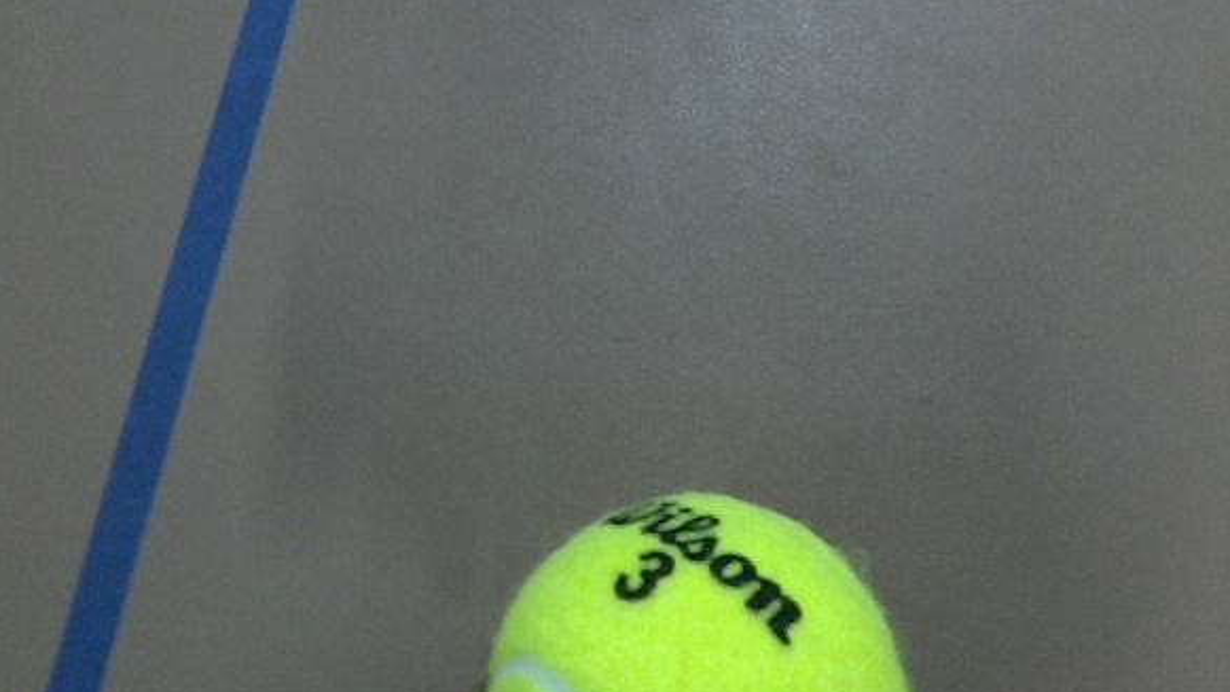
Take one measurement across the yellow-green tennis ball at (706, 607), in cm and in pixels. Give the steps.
True size ≈ 5.8 cm
Edges: (511, 607), (879, 607)
Size in pixels = 879 - 511 = 368 px
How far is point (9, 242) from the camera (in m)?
0.21
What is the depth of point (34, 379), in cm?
20.1
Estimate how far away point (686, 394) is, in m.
0.21
